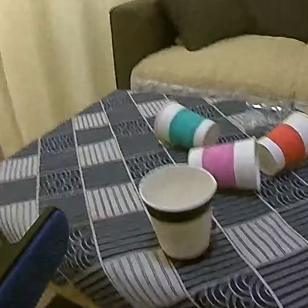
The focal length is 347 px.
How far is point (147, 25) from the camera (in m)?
1.25
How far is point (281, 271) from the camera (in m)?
0.33
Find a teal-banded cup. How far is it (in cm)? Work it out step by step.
Pixel: (185, 125)
Edge pixels: (175, 148), (194, 111)
Size in pixels = √((194 - 175)² + (148 - 111)²) = 42 px
True size ≈ 6.8 cm
Depth = focal length × true size / size in pixels = 347 × 6.8 / 42 = 56.2 cm
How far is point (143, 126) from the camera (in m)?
0.68
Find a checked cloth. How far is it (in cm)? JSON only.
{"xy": [266, 282], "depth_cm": 31.9}
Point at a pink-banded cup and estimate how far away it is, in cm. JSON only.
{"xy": [226, 165], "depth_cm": 45.2}
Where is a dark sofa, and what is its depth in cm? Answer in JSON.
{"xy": [300, 34], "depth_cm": 146.8}
